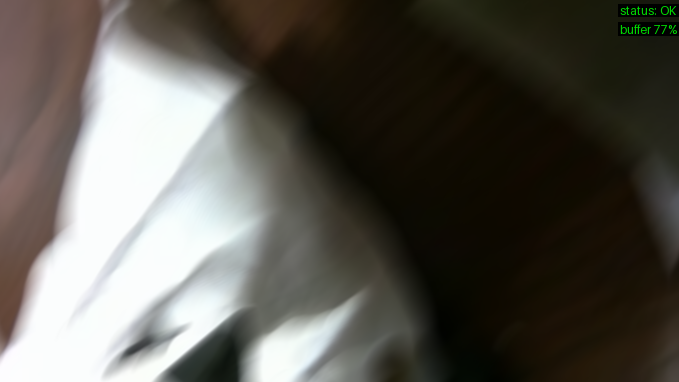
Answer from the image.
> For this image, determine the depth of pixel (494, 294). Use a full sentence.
The estimated depth of pixel (494, 294) from the camera is 8.6 cm.
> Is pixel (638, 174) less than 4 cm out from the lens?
No.
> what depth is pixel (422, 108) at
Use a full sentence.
The distance from the camera to pixel (422, 108) is 8.4 cm.
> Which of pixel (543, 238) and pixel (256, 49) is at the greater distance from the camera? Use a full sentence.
Between pixel (543, 238) and pixel (256, 49), the object deeper in the scene is pixel (256, 49).
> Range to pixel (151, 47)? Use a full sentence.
Looking through the camera, pixel (151, 47) is about 9.4 cm away.
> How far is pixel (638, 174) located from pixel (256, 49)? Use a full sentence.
A straight line from pixel (638, 174) to pixel (256, 49) would be 8.2 cm long.
